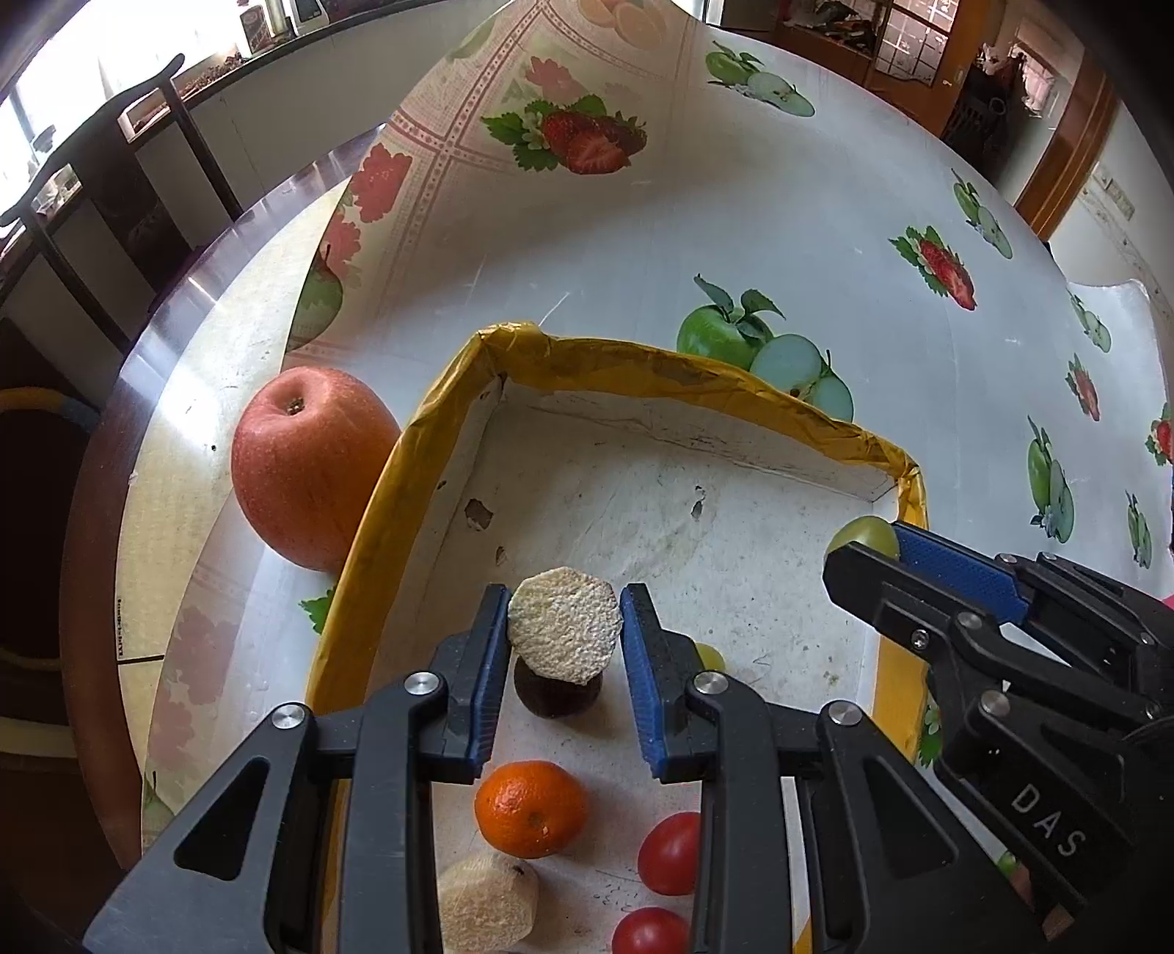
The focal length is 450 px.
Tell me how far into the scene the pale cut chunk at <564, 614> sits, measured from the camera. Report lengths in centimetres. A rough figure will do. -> The depth of the pale cut chunk at <564, 614> is 11 centimetres.
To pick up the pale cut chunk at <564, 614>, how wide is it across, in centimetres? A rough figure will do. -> The pale cut chunk at <564, 614> measures 3 centimetres across.
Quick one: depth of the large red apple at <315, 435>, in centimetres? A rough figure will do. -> The range from the camera to the large red apple at <315, 435> is 12 centimetres.
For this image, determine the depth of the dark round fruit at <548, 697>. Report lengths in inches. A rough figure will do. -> From the viewpoint of this photo, the dark round fruit at <548, 697> is 5 inches away.
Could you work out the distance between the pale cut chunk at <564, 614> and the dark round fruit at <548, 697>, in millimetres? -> Straight-line distance, the pale cut chunk at <564, 614> to the dark round fruit at <548, 697>: 40 millimetres.
